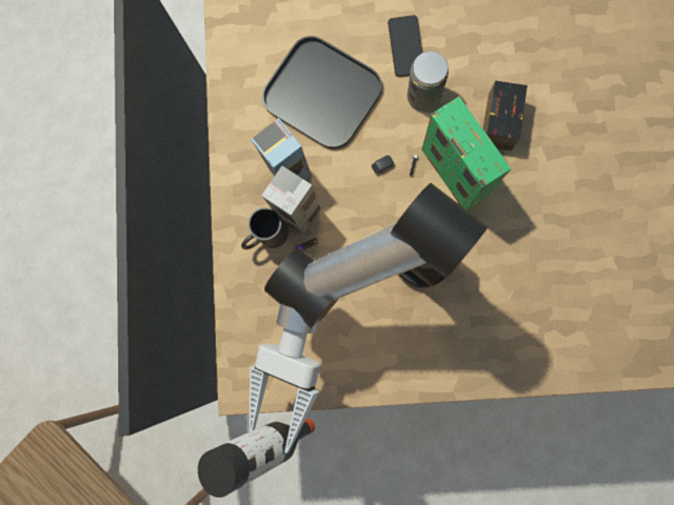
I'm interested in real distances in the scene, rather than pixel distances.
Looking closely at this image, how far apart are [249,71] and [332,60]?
7.62 inches

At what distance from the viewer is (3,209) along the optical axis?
2.062 metres

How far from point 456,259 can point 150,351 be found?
2.395 feet

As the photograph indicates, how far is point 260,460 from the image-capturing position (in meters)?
1.006

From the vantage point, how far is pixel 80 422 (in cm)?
162.8

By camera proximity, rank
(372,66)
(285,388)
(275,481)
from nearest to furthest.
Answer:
1. (285,388)
2. (372,66)
3. (275,481)

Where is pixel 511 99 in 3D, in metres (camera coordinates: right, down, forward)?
(0.366, -0.321, 1.253)

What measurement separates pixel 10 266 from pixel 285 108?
4.131ft

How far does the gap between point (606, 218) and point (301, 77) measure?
2.432ft

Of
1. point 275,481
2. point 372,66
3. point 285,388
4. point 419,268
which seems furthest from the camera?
point 275,481

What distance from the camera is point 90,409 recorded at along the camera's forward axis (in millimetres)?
1947

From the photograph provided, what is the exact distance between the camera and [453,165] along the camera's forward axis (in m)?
1.180

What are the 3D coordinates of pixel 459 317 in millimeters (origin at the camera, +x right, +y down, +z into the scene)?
(261, 138, 1273)

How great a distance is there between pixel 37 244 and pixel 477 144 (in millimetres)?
1594

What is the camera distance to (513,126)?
1245 mm

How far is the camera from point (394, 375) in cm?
126.3

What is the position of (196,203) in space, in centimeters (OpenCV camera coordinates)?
(-40.2, -14.0, 170.8)

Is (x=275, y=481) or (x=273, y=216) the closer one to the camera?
(x=273, y=216)

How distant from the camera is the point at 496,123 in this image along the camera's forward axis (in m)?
1.248

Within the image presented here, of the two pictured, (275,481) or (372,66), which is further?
(275,481)

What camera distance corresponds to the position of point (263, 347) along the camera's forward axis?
1.075 m

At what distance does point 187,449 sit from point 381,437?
2.036 ft
